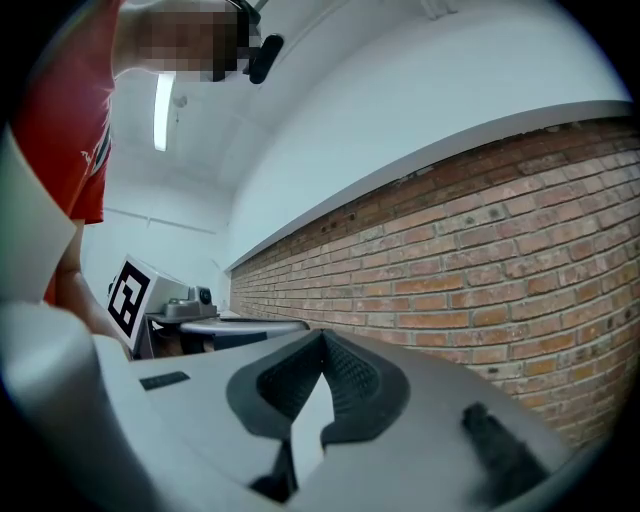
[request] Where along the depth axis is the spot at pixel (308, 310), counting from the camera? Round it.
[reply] 84 cm.
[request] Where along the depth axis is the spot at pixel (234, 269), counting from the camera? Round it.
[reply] 231 cm.
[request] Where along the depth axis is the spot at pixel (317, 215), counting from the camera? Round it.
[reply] 81 cm.
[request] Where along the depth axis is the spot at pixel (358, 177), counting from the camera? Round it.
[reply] 54 cm.
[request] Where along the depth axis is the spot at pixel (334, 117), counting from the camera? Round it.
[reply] 73 cm.
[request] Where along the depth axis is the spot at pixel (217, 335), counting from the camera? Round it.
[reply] 9 cm.
